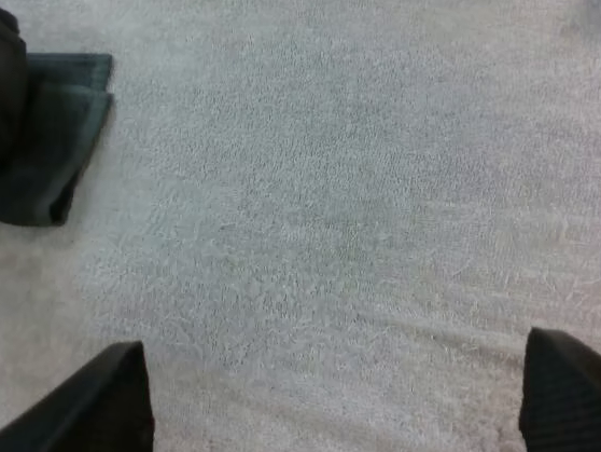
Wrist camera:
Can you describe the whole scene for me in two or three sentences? The view looks down on a pale grey, textured, fabric-like surface that is mostly bare. A dark, folded cloth-like item is partly visible at the upper left edge. Two black gripper fingers poke in at the bottom left and bottom right corners.
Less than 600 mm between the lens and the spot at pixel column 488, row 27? Yep.
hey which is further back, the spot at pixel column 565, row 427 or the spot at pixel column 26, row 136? The spot at pixel column 26, row 136, by depth.
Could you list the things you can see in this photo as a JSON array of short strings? ["dark folded cloth-like item", "grey textured fabric surface", "two black gripper fingers"]
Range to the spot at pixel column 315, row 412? 414 mm or so.
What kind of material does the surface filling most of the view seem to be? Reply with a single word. Fabric
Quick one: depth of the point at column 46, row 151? Maybe 555 mm.
